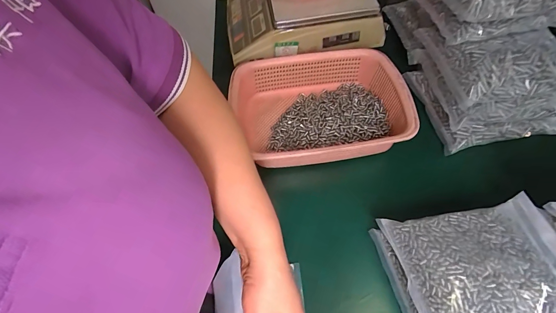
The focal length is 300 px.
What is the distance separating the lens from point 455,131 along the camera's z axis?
487mm

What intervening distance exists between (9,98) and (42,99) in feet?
0.041

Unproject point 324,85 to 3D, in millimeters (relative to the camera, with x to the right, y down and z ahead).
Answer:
(94, -145, 607)

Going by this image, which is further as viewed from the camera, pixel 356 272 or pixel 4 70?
pixel 356 272

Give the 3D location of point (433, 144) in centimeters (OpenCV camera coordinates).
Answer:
(26.3, -2.0, 50.5)

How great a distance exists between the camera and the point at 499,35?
0.454 metres

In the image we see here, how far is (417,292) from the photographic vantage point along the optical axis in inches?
13.81

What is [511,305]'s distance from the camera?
0.324 m

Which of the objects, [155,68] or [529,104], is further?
[529,104]

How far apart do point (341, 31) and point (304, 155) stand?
30.2 cm

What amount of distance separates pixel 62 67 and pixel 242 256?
21.3 centimetres

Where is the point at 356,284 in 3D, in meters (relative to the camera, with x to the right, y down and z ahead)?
(0.121, 0.197, 0.459)

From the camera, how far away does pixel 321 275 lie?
48.8cm

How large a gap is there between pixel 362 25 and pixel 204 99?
43.4 centimetres

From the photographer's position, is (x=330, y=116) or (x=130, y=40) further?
(x=330, y=116)

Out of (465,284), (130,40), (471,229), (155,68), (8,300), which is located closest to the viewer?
(8,300)

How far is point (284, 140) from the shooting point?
1.719 ft

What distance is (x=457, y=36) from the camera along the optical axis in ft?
1.500

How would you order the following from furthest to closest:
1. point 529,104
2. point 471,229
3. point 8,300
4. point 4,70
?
1. point 529,104
2. point 471,229
3. point 4,70
4. point 8,300

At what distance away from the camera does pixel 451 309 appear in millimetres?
321

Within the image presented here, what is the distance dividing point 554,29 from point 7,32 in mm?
657

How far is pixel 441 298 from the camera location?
1.077ft

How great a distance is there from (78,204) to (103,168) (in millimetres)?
23
